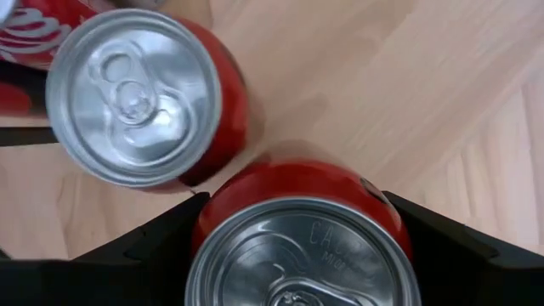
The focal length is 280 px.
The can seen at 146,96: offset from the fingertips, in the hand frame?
4.9 cm to the left, 4.3 cm up and 1.0 cm back.
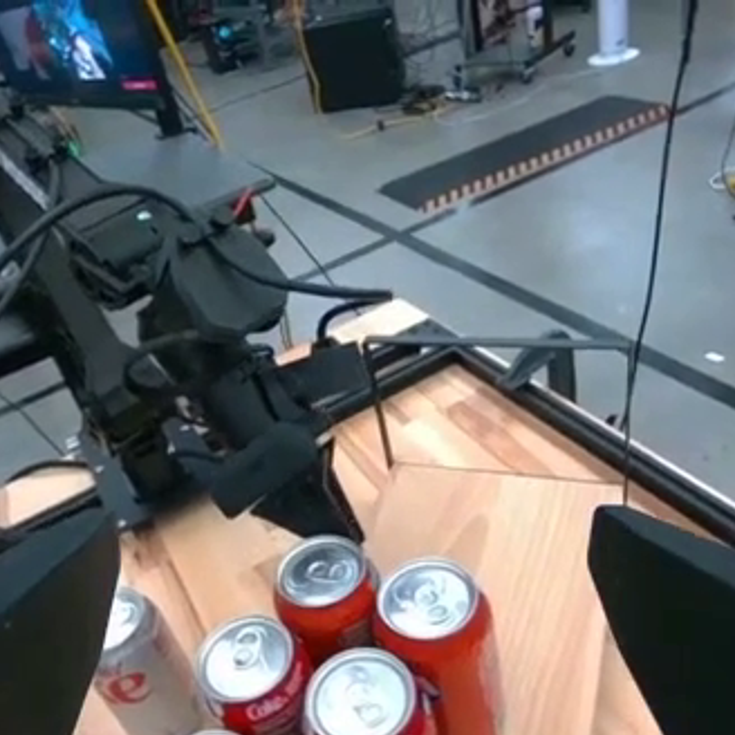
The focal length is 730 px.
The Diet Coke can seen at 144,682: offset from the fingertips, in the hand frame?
11.4 cm to the left, 29.4 cm down and 30.2 cm forward.
